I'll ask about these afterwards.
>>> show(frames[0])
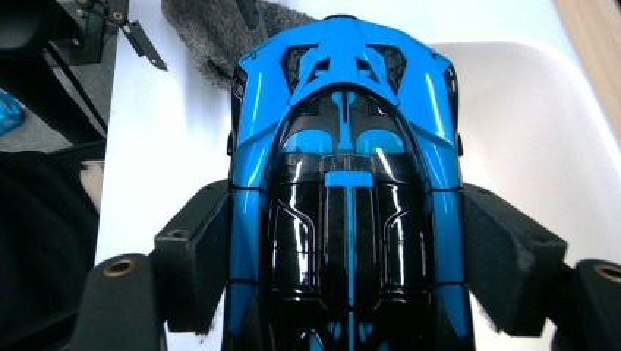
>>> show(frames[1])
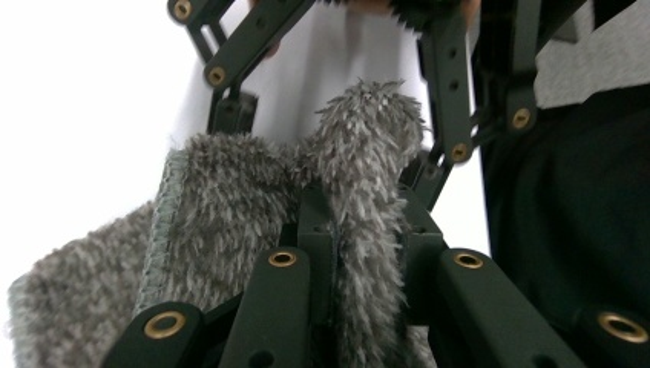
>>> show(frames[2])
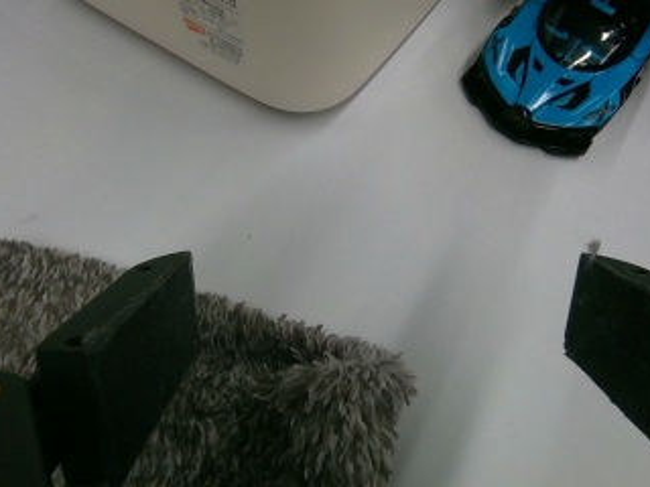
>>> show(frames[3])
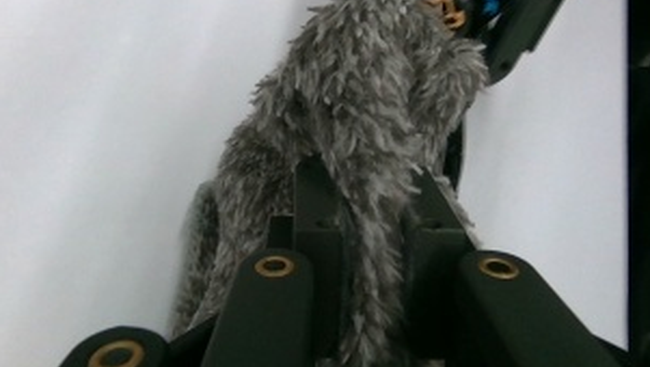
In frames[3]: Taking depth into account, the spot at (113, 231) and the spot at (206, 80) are 0.072 m apart.
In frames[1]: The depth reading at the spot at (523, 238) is 0.233 m.
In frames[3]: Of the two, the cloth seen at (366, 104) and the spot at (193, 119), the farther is the spot at (193, 119).
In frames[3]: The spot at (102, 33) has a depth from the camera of 0.199 m.
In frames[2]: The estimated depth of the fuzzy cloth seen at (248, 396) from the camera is 0.126 m.
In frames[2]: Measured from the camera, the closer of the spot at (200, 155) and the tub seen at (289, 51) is the tub seen at (289, 51).
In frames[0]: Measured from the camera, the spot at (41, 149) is 1.067 m away.
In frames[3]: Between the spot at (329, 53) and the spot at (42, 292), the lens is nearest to the spot at (329, 53).
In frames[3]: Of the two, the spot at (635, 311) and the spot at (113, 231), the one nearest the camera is the spot at (113, 231).
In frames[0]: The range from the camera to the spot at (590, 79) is 0.330 m.
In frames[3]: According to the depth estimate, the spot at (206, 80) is 0.198 m from the camera.
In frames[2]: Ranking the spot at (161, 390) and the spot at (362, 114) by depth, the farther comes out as the spot at (362, 114).
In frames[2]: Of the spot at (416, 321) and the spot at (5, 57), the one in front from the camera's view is the spot at (416, 321).
